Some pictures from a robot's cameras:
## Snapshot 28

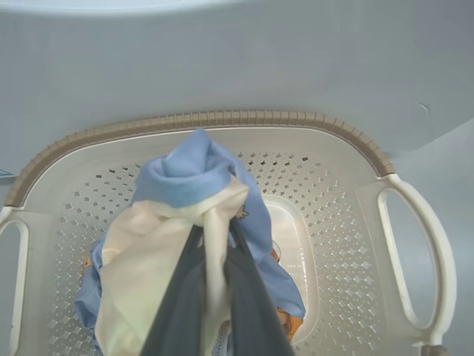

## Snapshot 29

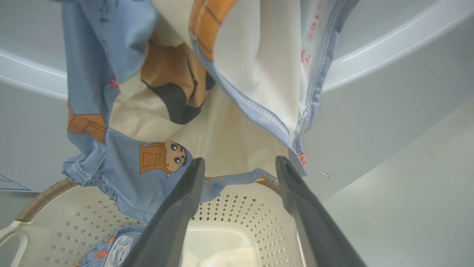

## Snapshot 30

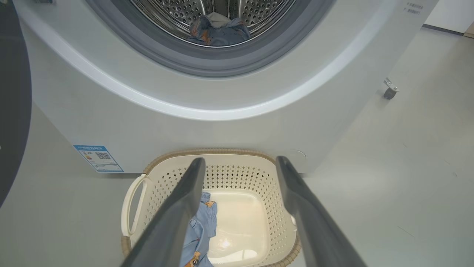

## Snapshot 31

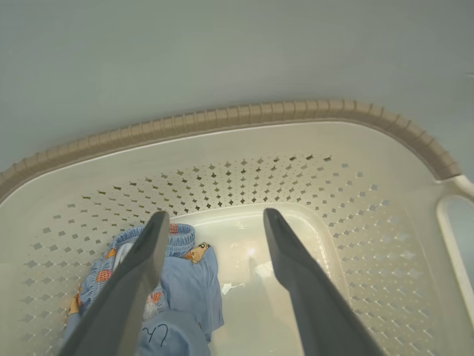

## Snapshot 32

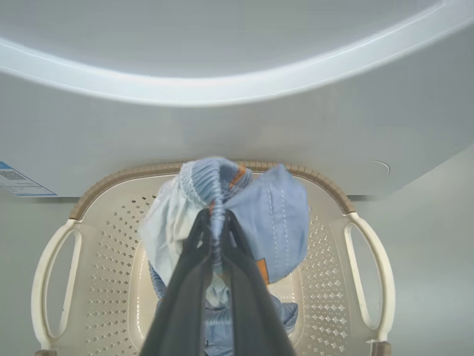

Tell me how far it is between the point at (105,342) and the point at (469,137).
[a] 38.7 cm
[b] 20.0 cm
[a]
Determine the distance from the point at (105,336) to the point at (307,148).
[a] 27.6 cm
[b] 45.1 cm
[a]
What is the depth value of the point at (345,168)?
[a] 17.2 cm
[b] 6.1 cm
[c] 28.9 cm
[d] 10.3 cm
[c]
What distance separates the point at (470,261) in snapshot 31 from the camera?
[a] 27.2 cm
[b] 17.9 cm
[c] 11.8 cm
[a]
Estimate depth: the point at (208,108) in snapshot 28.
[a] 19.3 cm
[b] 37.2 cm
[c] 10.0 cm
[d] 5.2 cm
[a]
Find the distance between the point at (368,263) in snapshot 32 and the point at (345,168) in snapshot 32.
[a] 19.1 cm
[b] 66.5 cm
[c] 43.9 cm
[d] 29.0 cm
[a]
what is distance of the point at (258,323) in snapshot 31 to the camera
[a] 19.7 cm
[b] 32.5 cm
[a]
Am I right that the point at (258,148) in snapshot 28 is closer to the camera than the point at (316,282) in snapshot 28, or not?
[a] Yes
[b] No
[a]
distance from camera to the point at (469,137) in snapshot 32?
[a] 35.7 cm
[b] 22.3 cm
[b]
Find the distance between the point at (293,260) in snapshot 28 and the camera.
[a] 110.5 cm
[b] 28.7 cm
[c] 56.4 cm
[b]
